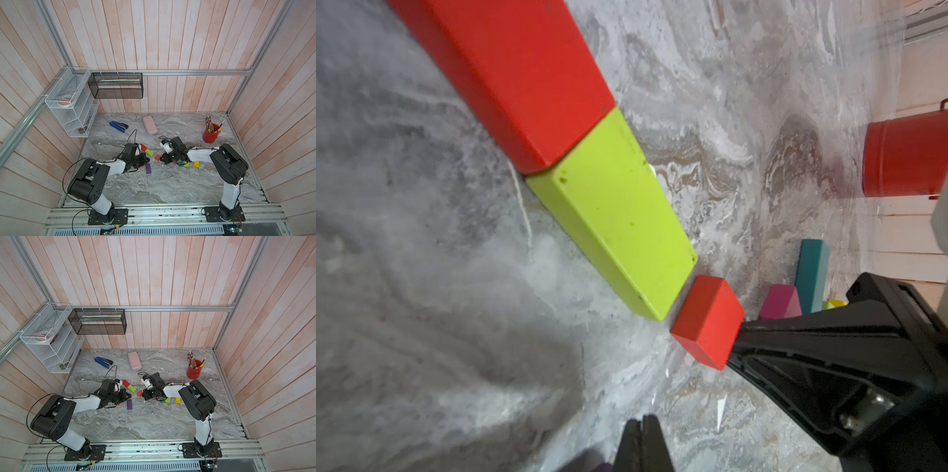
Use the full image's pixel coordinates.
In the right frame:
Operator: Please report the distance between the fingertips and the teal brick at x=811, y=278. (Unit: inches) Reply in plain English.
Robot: From the fingertips, the distance to the teal brick at x=811, y=278 comes to 7.4 in.
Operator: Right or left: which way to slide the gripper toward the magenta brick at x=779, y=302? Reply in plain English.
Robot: With the gripper as reference, the magenta brick at x=779, y=302 sits to the right.
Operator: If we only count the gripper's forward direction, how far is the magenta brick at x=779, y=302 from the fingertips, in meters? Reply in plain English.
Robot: For the fingertips to be even with the magenta brick at x=779, y=302, the arm must advance 0.099 m.
